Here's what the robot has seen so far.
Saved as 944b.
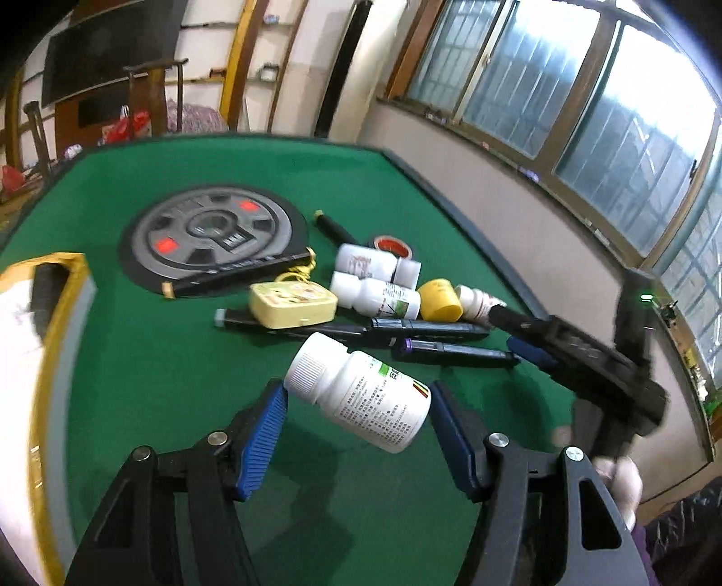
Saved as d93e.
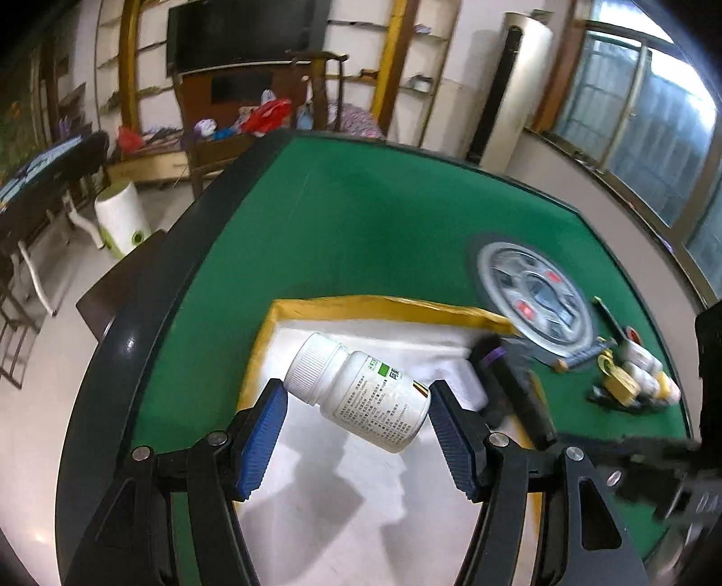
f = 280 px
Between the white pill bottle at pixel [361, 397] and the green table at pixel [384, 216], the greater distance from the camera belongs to the green table.
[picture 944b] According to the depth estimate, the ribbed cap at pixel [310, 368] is 3.7 in from the camera.
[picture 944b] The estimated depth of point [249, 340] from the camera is 8.1 in.
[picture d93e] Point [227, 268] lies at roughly 9.3 in from the camera.
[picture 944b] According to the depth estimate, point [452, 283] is 13.6 in from the camera.
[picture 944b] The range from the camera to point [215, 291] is 9.0 in.
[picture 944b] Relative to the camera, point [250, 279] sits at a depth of 9.7 in.
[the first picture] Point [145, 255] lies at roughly 8.9 in from the camera.
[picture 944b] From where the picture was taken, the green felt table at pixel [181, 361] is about 6.9 in away.
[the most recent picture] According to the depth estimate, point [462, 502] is 5.5 in from the camera.
